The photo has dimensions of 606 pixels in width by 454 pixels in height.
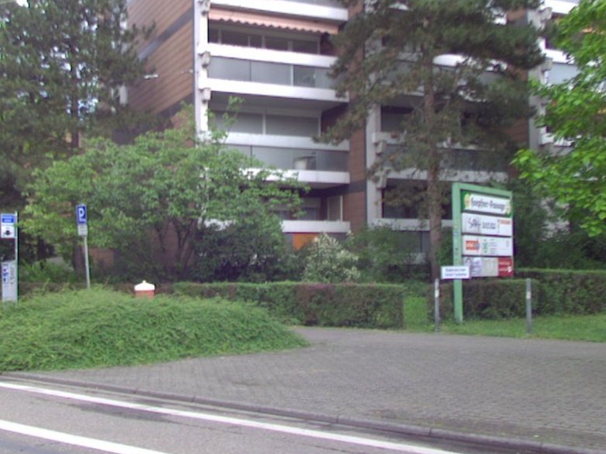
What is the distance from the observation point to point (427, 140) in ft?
71.2

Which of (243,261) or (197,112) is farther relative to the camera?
(197,112)

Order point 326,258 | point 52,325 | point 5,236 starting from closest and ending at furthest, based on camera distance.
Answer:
point 52,325, point 326,258, point 5,236

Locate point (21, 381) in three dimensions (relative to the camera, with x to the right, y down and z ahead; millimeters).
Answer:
(-4105, 2198, 10756)

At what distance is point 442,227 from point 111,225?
33.2ft

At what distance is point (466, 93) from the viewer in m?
23.8

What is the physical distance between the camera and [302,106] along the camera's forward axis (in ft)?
89.9

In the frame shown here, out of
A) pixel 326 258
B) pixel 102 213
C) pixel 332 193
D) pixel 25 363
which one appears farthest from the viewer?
pixel 332 193

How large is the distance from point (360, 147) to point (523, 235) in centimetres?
681

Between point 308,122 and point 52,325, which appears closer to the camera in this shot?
point 52,325

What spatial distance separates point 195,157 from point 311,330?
6050mm

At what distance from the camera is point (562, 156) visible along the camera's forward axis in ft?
76.4

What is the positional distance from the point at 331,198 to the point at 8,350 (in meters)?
17.5

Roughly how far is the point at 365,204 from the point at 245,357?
14.4 m

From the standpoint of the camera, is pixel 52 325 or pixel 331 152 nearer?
pixel 52 325

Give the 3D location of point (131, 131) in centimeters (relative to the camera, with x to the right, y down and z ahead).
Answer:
(-619, -335, 2743)

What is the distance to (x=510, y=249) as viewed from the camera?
18.5 meters

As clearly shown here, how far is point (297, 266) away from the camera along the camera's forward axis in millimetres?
22964

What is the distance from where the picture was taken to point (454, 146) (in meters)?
22.4

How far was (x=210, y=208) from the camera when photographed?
19.3 meters

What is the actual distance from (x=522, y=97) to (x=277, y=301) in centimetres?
882

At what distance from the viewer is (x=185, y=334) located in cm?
1291

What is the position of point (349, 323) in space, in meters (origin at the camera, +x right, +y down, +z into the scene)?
(0.98, 2.04, 16.93)
